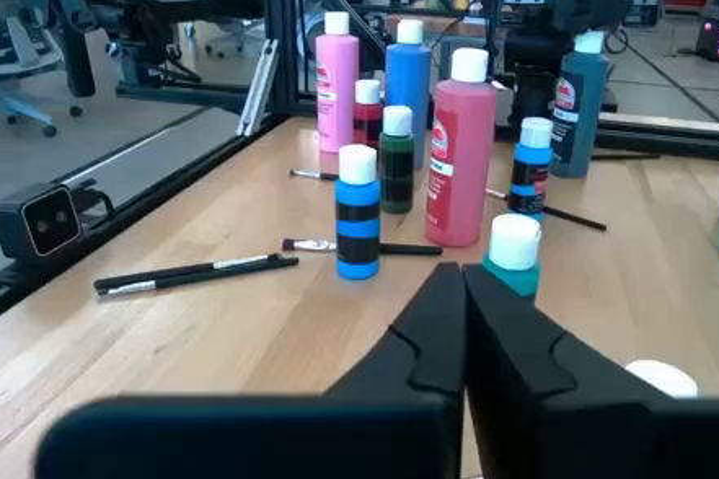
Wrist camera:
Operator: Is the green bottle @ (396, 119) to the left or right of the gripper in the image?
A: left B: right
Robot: A
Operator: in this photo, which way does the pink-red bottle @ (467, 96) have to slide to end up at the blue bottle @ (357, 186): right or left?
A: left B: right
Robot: A
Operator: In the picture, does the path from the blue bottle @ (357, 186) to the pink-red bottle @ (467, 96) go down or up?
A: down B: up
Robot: B
